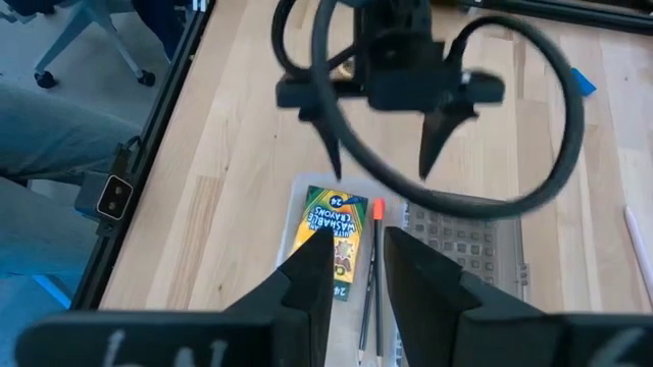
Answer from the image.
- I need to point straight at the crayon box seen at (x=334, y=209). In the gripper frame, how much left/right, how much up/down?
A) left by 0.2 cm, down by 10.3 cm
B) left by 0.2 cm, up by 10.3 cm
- A
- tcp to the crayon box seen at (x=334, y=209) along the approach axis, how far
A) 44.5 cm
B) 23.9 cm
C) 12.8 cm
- B
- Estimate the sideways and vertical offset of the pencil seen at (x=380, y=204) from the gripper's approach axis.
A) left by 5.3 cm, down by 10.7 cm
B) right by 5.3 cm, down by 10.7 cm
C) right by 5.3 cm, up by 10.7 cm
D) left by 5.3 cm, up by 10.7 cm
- B
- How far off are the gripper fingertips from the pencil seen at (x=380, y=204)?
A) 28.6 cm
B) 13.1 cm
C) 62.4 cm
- A
